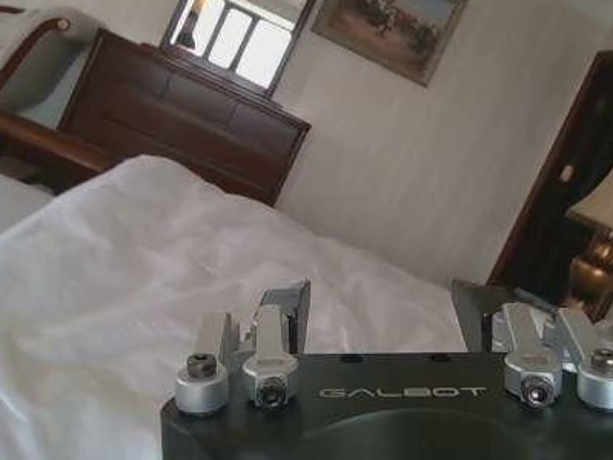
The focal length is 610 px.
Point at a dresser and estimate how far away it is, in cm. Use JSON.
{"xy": [142, 100], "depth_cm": 309.3}
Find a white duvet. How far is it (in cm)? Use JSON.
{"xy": [16, 370], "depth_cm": 43.9}
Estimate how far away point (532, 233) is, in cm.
391.9
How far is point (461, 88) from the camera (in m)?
3.866
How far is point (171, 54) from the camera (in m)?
3.474
